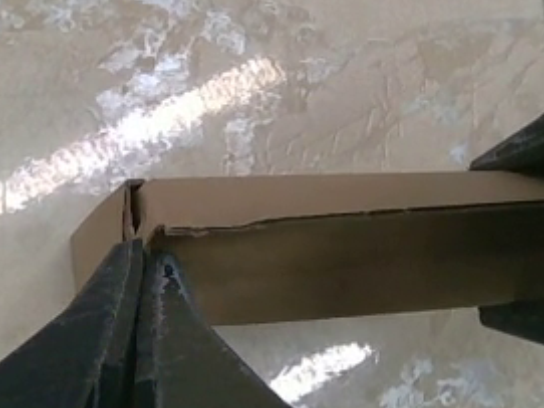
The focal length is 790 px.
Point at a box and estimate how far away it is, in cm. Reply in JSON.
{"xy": [269, 248], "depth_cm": 15.9}
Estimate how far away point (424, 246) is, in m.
0.167
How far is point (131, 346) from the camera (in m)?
0.098
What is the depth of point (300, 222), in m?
0.159
